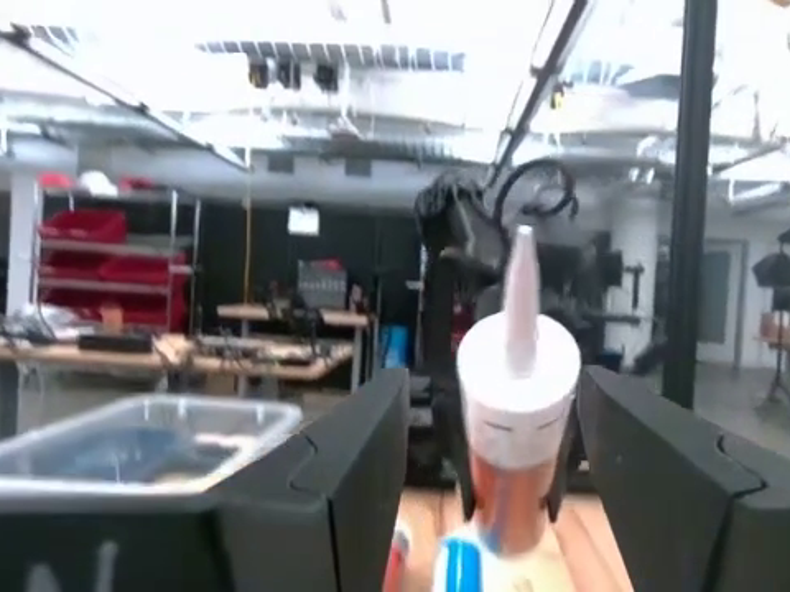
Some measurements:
Prompt: How far are you from the blue tube @ 464,553? Measure from the fingertips. Round it.
Response: about 42 cm

